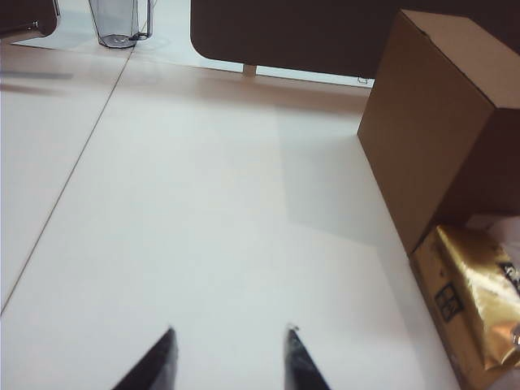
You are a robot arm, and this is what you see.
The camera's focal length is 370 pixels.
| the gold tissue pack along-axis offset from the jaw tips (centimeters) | 17 |
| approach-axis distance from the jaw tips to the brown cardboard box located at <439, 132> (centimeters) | 26 |
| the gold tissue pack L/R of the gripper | right |
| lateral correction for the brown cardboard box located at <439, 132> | right |
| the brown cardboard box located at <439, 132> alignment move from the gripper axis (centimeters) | 16 right, then 3 down |
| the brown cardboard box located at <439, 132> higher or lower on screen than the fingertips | higher |
